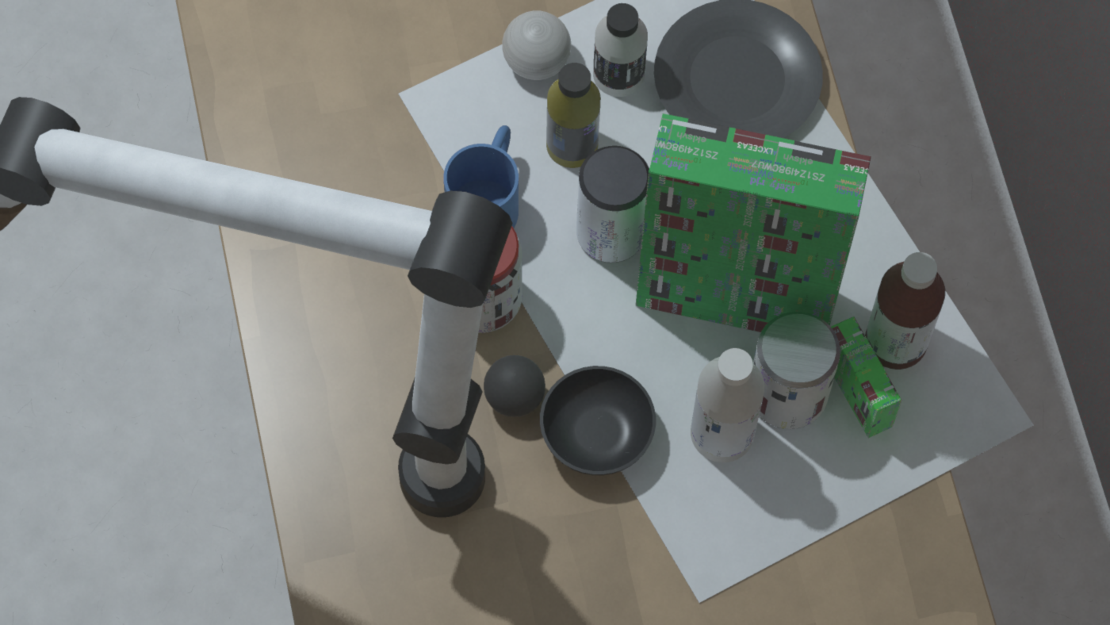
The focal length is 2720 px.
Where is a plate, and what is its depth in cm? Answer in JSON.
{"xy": [739, 68], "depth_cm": 265.2}
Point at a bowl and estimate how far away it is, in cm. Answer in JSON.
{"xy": [598, 420], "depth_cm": 250.6}
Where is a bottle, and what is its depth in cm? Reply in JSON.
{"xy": [727, 406], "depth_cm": 238.2}
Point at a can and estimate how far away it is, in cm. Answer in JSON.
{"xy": [796, 368], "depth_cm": 241.4}
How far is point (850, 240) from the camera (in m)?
2.328
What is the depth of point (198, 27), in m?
2.670
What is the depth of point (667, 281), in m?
2.488
